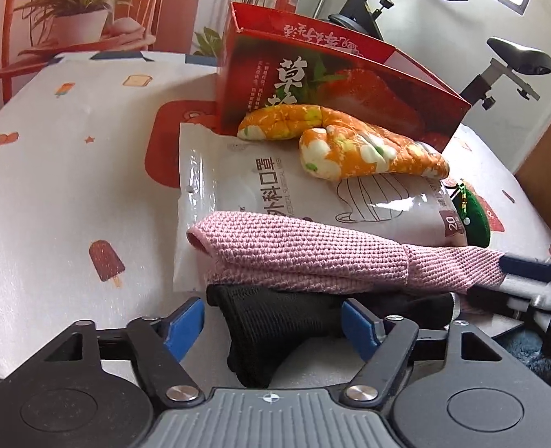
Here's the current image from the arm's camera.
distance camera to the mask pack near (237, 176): 25.6 cm.
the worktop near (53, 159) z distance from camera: 24.8 cm.
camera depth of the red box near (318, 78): 28.2 cm.
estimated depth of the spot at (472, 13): 83.0 cm.
